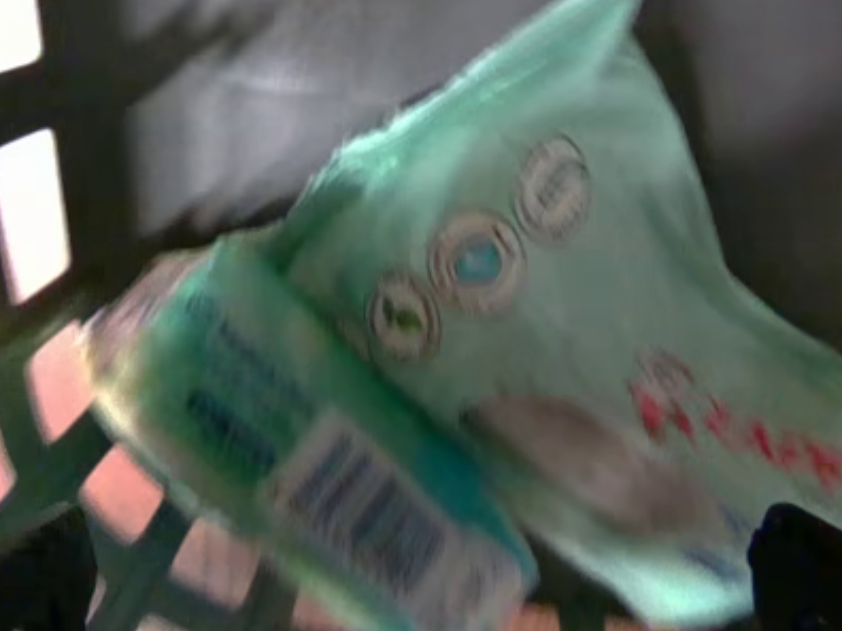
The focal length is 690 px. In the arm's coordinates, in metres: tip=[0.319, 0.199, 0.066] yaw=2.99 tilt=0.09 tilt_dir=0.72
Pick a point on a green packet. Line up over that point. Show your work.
Green packet: pixel (290, 449)
Spot straight below the gripper: (411, 514)
Offset right in the picture ≈ -0.016 m
Offset up in the picture ≈ 0.013 m
Picture right, in the arm's axes = (cos(yaw), sin(yaw)) = (cos(2.99), sin(2.99)) = (-0.989, 0.151)
Picture up, in the arm's axes = (-sin(yaw), cos(yaw)) = (-0.151, -0.989)
Move = offset right × picture right + offset up × picture up = -0.016 × (-0.989, 0.151) + 0.013 × (-0.151, -0.989) = (0.014, -0.015) m
New position = tip + move = (0.319, 0.199) + (0.014, -0.015) = (0.333, 0.184) m
Distance to move = √(0.014² + (-0.015)²) = 0.021 m
Lined up before the move (within 0.02 m)? 0.021 ≥ 0.02, so no
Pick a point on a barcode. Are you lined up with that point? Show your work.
Barcode: pixel (347, 496)
Spot straight below the gripper: (411, 514)
Offset right in the picture ≈ -0.009 m
Offset up in the picture ≈ 0.005 m
Picture right, in the arm's axes = (cos(yaw), sin(yaw)) = (cos(2.99), sin(2.99)) = (-0.989, 0.151)
Picture up, in the arm's axes = (-sin(yaw), cos(yaw)) = (-0.151, -0.989)
Move = offset right × picture right + offset up × picture up = -0.009 × (-0.989, 0.151) + 0.005 × (-0.151, -0.989) = (0.008, -0.006) m
New position = tip + move = (0.319, 0.199) + (0.008, -0.006) = (0.327, 0.193) m
Distance to move = √(0.008² + (-0.006)²) = 0.010 m
Lined up (within 0.02 m)? 0.010 < 0.02, so yes
